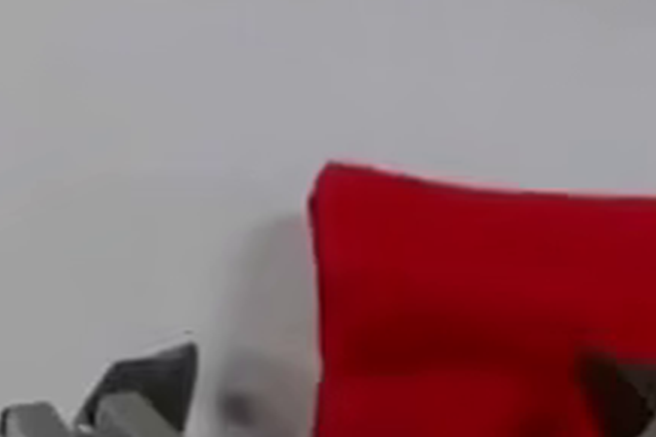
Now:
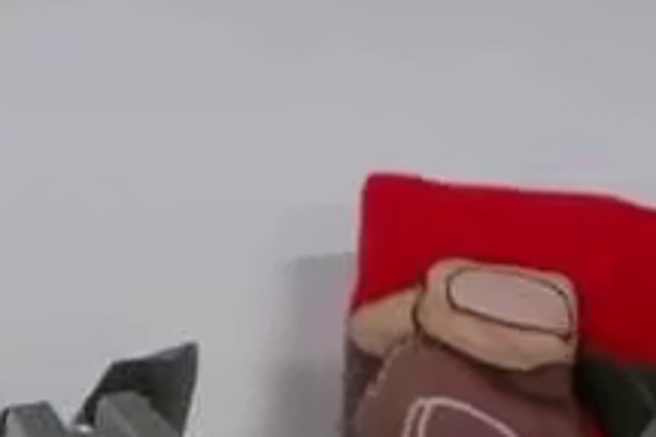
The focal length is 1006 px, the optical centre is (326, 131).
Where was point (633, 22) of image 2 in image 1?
out of view
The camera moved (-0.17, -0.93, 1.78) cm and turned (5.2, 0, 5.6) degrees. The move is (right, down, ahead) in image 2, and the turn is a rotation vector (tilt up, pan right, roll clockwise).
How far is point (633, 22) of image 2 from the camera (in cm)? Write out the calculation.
Same point in image 1: out of view, so can't triangulate
Depth by eye ≈ 46.2 cm
